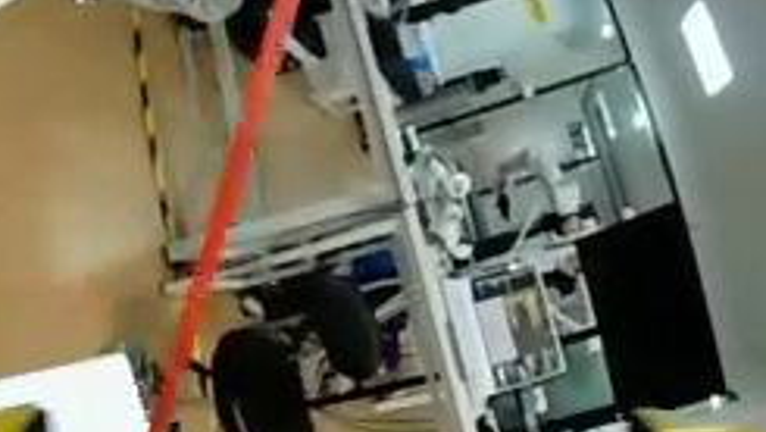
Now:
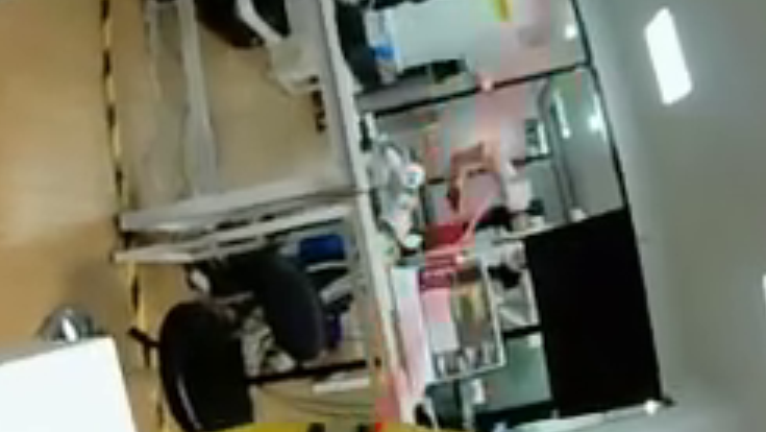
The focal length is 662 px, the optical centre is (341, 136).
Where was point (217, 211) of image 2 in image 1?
[265, 235]
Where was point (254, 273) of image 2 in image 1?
[307, 296]
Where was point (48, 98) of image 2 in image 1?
[86, 134]
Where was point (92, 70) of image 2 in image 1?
[130, 104]
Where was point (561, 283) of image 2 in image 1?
[617, 284]
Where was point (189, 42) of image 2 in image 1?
[224, 68]
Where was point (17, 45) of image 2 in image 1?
[51, 83]
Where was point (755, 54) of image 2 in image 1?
out of view
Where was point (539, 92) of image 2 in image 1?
[582, 94]
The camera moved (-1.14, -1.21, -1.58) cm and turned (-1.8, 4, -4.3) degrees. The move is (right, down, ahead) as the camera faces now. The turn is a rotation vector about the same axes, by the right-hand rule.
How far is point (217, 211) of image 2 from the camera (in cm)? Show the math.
Same point in image 1: (265, 235)
Lens distortion: small
Without the rotation = (265, 235) rotated by (1.8, -4, 4.3) degrees = (212, 207)
Shift in x = 212 - 217 = -5 px, too small to triangulate
Depth by eye ~ 180.3 cm
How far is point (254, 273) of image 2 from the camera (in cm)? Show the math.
Same point in image 1: (307, 296)
Lens distortion: small
Without the rotation = (307, 296) rotated by (1.8, -4, 4.3) degrees = (250, 270)
Shift in x = 250 - 254 = -4 px, too small to triangulate
Depth by eye ~ 152.8 cm
